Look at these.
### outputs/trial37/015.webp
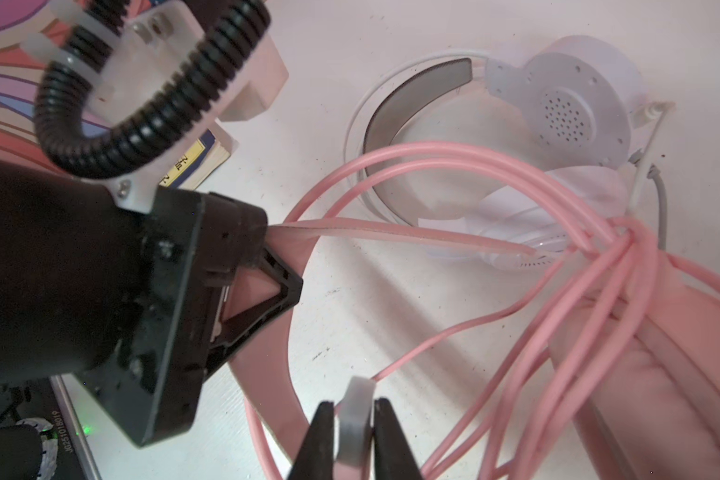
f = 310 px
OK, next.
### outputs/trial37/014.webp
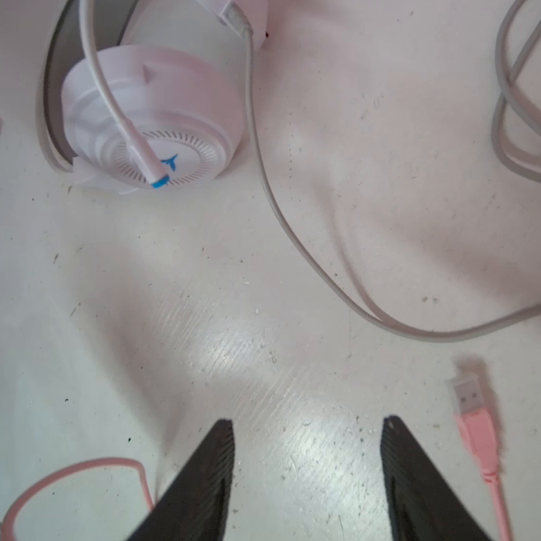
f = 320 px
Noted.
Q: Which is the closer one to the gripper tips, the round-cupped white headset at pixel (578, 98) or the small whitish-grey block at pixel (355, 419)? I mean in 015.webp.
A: The small whitish-grey block.
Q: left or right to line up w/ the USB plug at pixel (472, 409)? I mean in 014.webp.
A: Right.
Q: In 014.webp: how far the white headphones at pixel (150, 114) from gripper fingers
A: About 15.3 centimeters.
